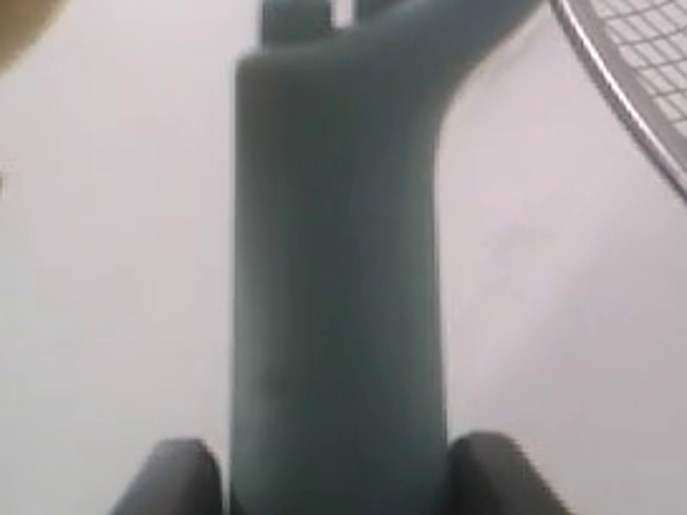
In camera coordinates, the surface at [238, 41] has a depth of 35.9 cm.
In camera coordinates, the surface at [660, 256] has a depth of 27.4 cm.
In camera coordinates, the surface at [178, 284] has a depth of 35.4 cm.
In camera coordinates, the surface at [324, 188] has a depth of 10.4 cm.
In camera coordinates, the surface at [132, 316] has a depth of 36.3 cm.
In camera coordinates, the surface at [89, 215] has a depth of 38.3 cm.
